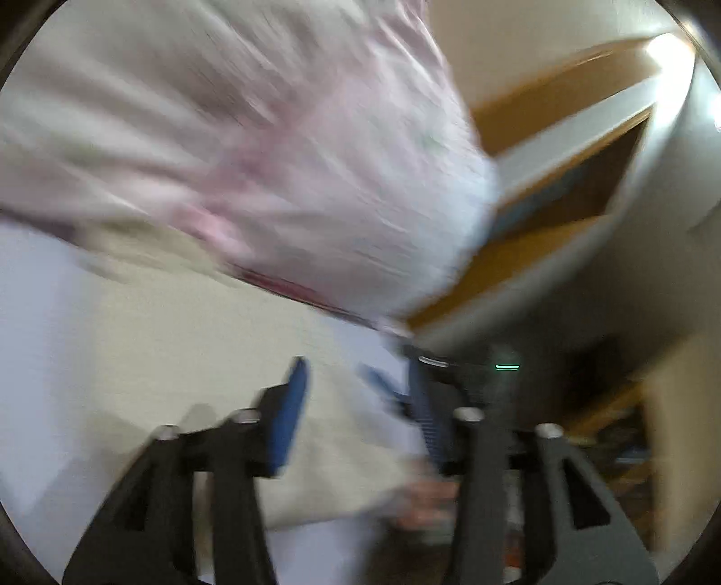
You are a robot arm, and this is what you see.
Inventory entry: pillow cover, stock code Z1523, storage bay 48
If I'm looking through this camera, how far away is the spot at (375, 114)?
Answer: 23.4 cm
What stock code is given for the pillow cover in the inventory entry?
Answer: Stock code Z1523
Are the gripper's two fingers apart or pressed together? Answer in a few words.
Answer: Apart, with a gap between
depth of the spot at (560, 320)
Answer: 194.4 cm
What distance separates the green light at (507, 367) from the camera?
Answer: 29.7 cm
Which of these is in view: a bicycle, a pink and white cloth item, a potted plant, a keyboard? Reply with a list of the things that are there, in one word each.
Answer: Cloth
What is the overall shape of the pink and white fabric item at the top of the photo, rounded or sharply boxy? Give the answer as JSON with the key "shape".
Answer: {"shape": "rounded"}
